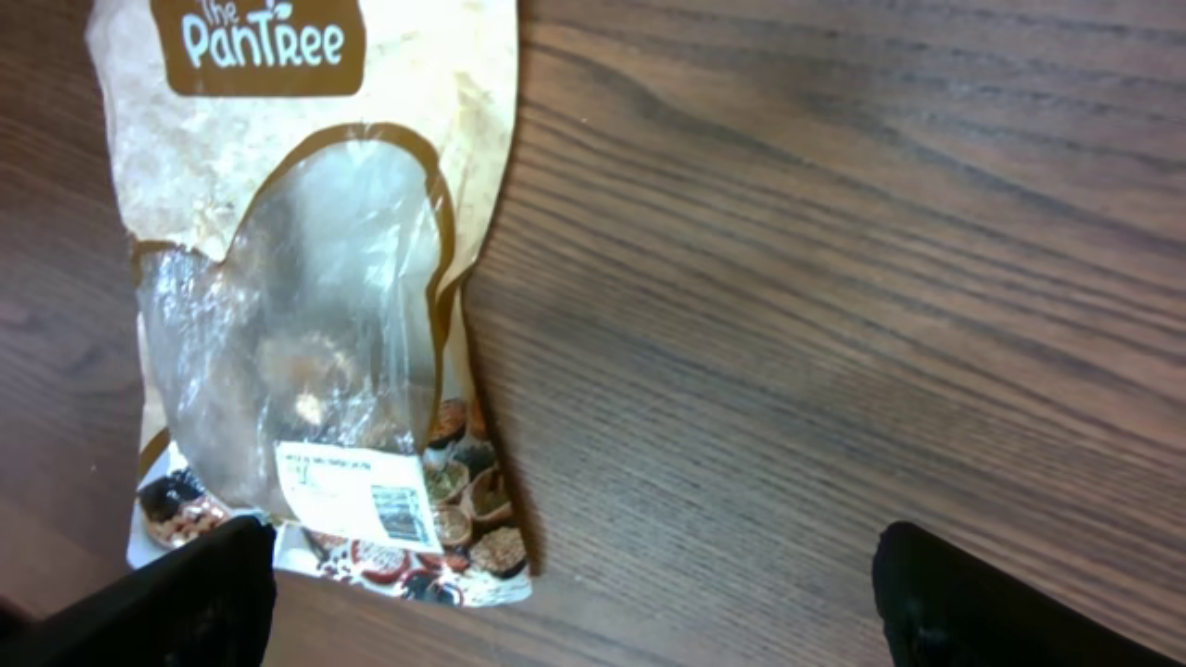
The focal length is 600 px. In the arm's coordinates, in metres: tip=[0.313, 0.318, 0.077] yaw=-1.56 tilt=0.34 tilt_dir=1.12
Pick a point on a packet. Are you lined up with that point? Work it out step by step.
Packet: at (310, 113)
Going straight down, the gripper lands at: (677, 377)
Offset right in the picture ≈ -0.108 m
Offset up in the picture ≈ 0.072 m
Picture right, in the arm's axes = (cos(yaw), sin(yaw)) = (cos(-1.56), sin(-1.56)) = (0.011, -1.000)
Picture up, in the arm's axes = (-sin(yaw), cos(yaw)) = (1.000, 0.011)
Move = offset right × picture right + offset up × picture up = -0.108 × (0.011, -1.000) + 0.072 × (1.000, 0.011) = (0.071, 0.109) m
Target = tip + move = (0.313, 0.318) + (0.071, 0.109) = (0.384, 0.427) m
Length of the move = √(0.071² + 0.109²) = 0.130 m
Lined up (within 0.02 m)? 0.130 ≥ 0.02, so no
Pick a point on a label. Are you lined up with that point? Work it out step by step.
Label: at (356, 493)
Going straight down, the gripper lands at: (677, 377)
Offset right in the picture ≈ -0.091 m
Offset up in the picture ≈ -0.038 m
Picture right, in the arm's axes = (cos(yaw), sin(yaw)) = (cos(-1.56), sin(-1.56)) = (0.011, -1.000)
Picture up, in the arm's axes = (-sin(yaw), cos(yaw)) = (1.000, 0.011)
Move = offset right × picture right + offset up × picture up = -0.091 × (0.011, -1.000) + (-0.038) × (1.000, 0.011) = (-0.039, 0.091) m
Target = tip + move = (0.313, 0.318) + (-0.039, 0.091) = (0.274, 0.409) m
Length of the move = √((-0.039)² + 0.091²) = 0.099 m
Lined up (within 0.02 m)? 0.099 ≥ 0.02, so no
